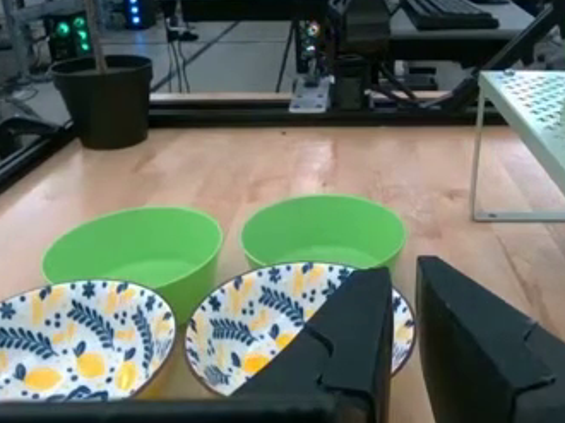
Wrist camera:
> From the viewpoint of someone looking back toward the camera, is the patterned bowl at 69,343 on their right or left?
right
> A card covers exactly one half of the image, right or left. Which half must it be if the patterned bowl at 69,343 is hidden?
left
